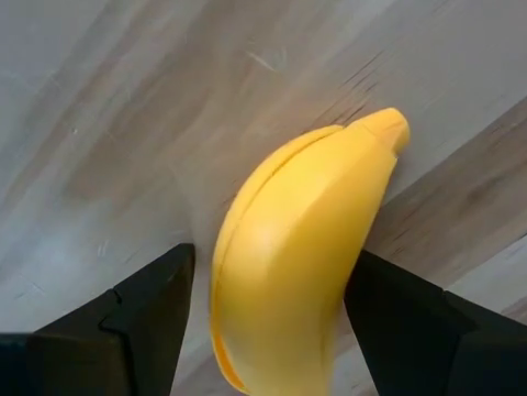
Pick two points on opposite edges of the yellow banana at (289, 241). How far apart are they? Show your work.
Actual size ≈ 3.5 cm
Edges: (224, 221), (354, 262)
Apparent size = sqrt((354 - 224)^2 + (262 - 221)^2) = 136 px
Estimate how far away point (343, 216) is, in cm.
8.3
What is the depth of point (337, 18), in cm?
7.7
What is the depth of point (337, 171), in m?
0.081
